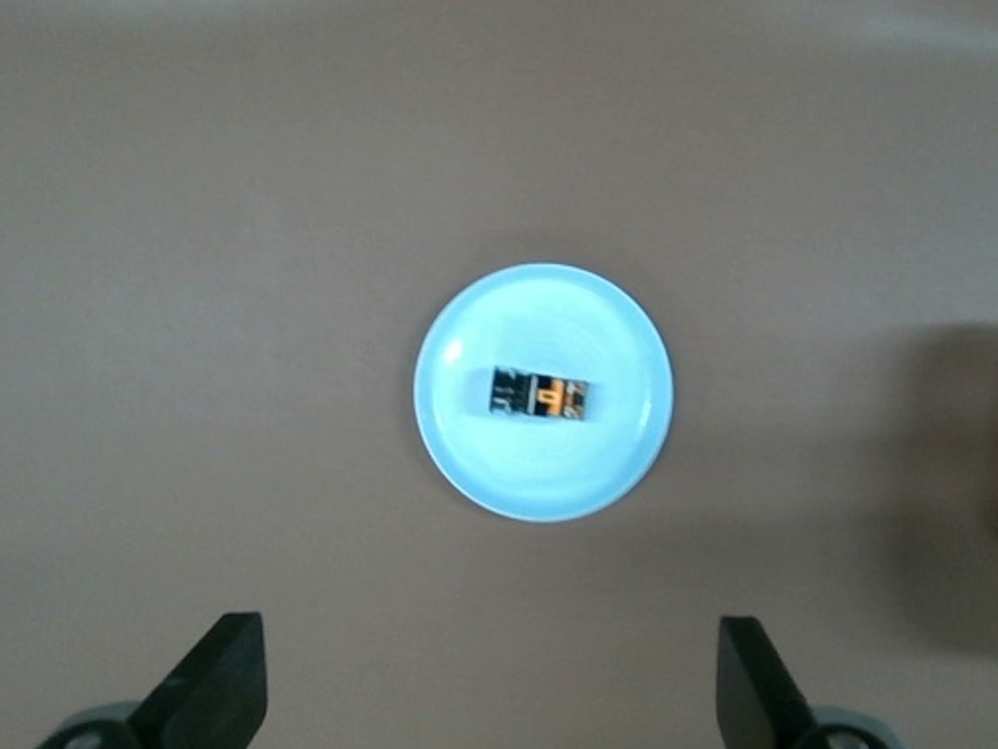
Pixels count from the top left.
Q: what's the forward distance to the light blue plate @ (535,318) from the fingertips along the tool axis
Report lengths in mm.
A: 413
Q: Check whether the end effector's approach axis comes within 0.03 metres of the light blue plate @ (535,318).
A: no
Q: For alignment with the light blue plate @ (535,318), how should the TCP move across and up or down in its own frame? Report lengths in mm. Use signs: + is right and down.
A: (7, -63)
